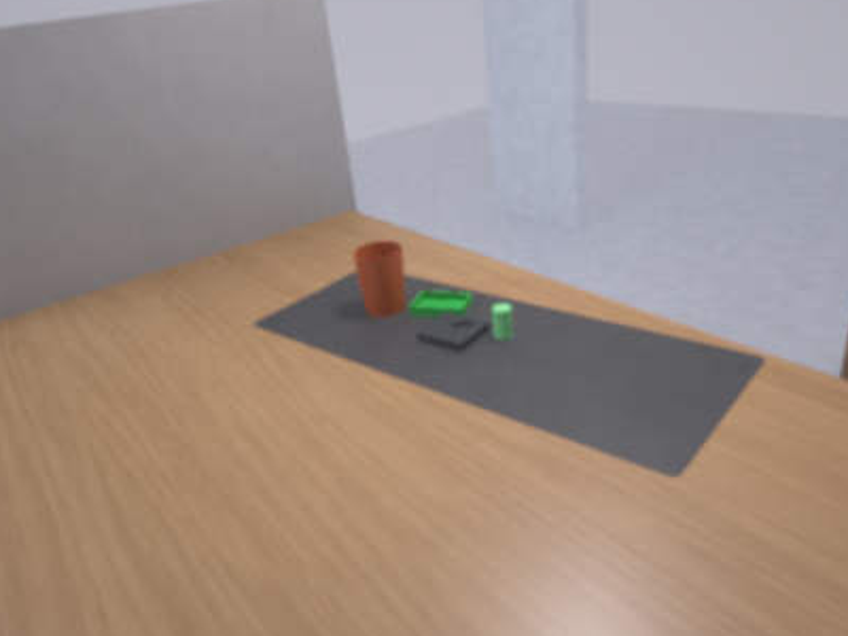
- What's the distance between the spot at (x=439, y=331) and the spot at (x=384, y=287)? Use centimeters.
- approx. 12.7 centimeters
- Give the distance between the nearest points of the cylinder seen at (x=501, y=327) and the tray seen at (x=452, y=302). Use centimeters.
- approx. 7.4 centimeters
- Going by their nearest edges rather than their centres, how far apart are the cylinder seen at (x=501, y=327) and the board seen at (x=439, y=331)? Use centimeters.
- approx. 1.3 centimeters
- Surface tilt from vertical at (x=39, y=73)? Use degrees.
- approx. 0 deg
